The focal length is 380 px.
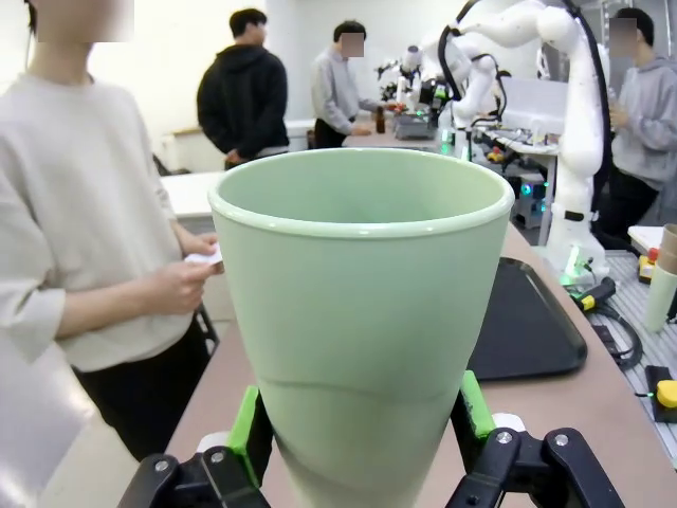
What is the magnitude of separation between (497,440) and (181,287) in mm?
541

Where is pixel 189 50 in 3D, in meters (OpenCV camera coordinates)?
(-1.822, -2.568, 3.995)

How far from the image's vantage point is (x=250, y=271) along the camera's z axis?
3.04 inches

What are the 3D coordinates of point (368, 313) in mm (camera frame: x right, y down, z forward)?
(6, 10, 73)

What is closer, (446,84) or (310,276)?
(310,276)

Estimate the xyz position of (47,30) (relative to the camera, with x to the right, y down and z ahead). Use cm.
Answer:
(-43.7, -34.4, 37.7)

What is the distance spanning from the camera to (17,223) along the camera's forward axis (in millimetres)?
394

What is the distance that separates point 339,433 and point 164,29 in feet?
17.143

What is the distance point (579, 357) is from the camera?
1.534 ft

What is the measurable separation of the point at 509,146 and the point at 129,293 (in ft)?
7.703

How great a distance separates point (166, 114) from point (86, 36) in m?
4.614

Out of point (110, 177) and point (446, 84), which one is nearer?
point (110, 177)

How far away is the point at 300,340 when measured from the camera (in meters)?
0.080

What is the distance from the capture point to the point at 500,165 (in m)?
2.173

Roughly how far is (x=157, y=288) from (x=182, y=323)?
14.7 cm

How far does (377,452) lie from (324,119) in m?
2.365

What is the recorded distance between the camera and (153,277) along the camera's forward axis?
543mm

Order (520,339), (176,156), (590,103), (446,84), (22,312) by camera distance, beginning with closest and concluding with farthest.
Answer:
(22,312) < (520,339) < (590,103) < (446,84) < (176,156)

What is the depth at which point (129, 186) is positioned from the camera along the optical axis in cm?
58.4

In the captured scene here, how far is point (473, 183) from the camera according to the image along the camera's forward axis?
0.108 metres

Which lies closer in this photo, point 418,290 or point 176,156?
point 418,290

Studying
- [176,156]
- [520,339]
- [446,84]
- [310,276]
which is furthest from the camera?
[176,156]

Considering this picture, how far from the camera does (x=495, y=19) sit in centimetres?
83.4
